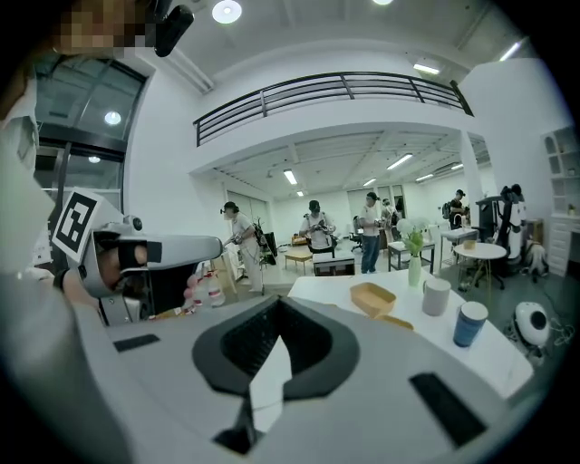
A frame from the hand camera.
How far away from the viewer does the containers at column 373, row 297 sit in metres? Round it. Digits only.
0.4

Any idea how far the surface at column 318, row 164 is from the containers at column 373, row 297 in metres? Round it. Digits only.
3.8

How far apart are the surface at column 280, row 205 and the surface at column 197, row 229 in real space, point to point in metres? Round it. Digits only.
4.1

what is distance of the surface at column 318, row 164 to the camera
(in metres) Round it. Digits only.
3.5

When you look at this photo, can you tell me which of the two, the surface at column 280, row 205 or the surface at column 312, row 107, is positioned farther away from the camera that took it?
surface at column 280, row 205

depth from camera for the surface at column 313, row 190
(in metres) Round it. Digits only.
5.5

